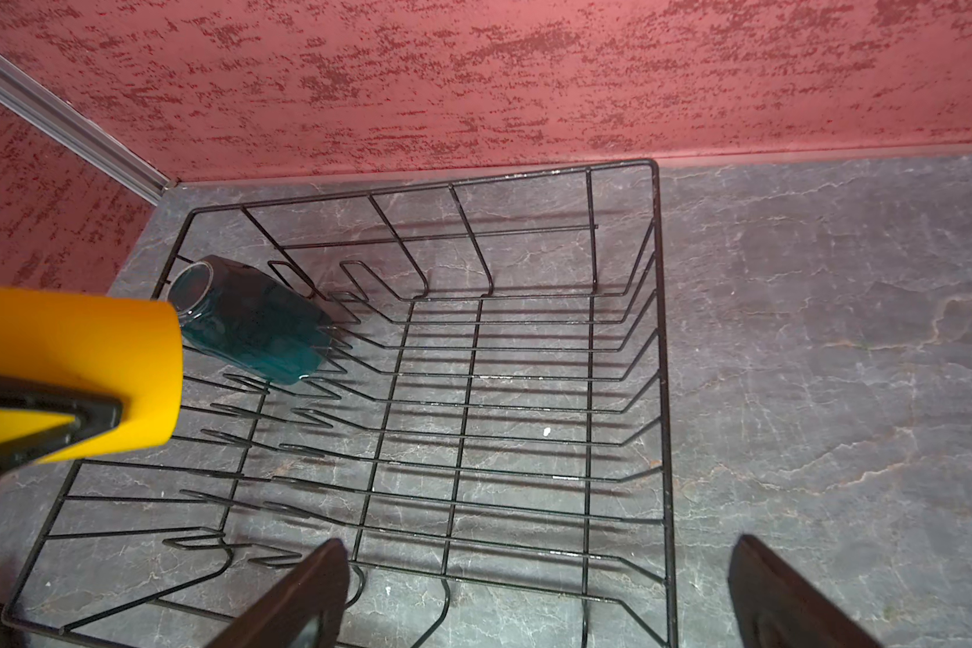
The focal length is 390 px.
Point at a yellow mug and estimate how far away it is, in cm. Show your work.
Position in the image: (81, 356)
Endpoints: (82, 294), (82, 456)
Size in pixels = 456 - 294 = 162 px
True size ≈ 7.9 cm
Distance from the camera = focal length × true size / size in pixels = 390 × 7.9 / 162 = 19.0 cm
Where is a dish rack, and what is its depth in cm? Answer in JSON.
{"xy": [467, 446], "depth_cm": 36.2}
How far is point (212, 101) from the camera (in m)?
0.483
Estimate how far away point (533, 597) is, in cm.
30.7
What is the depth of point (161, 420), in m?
0.207
